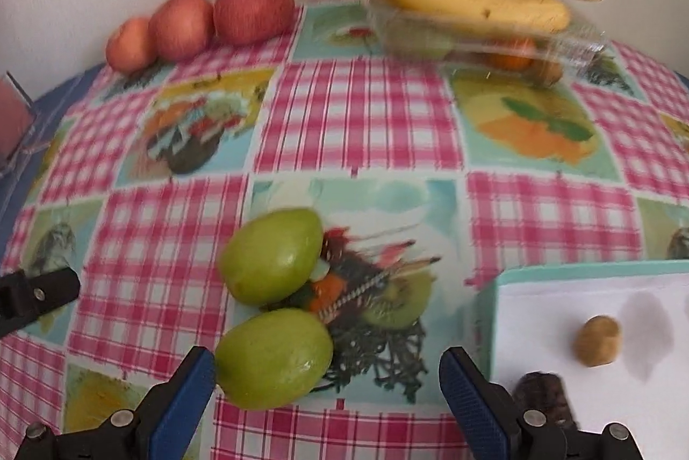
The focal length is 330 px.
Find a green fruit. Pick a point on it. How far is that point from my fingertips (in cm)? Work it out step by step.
Where the fingertips would meet: at (328, 353), depth: about 12.9 cm
Green fruit: at (277, 355), depth: about 11.7 cm
Ahead = object depth - fingertip depth = 11.7 - 12.9 = -1.2 cm
Right of the fingertips: about -1.9 cm
Down from the fingertips: about -0.3 cm
Distance = sqrt(ahead^2 + right^2 + down^2) = sqrt((-1.2)^2 + (-1.9)^2 + (-0.3)^2) = 2.3 cm
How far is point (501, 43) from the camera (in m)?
0.16
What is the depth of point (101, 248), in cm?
19.3
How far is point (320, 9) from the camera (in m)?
0.27
